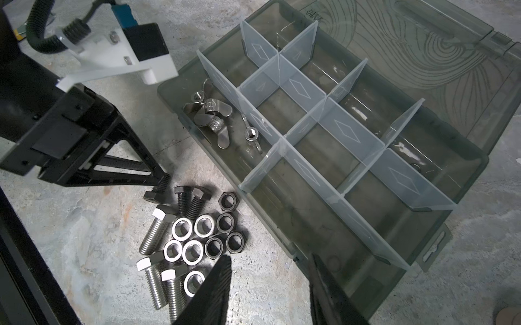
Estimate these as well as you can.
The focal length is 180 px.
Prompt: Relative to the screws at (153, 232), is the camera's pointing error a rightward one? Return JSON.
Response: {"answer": "yes"}

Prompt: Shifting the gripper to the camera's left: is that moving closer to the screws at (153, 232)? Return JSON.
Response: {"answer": "yes"}

